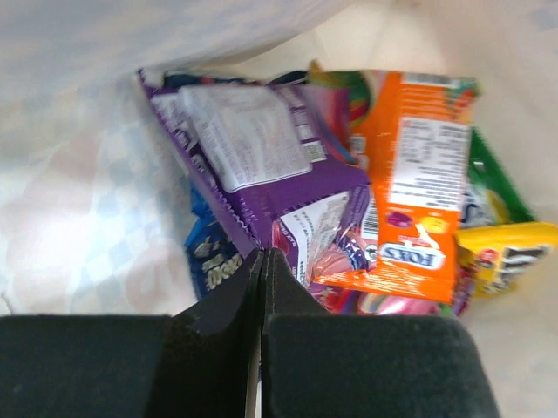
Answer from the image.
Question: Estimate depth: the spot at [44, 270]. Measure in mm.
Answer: About 227 mm.

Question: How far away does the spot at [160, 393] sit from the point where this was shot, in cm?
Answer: I'd estimate 3.0 cm.

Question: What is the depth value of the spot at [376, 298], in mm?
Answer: That's 250 mm.

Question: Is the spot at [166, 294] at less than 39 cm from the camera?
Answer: yes

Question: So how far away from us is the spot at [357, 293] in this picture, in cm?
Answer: It's about 24.7 cm away.

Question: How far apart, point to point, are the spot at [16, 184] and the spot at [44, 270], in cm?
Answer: 6.0 cm

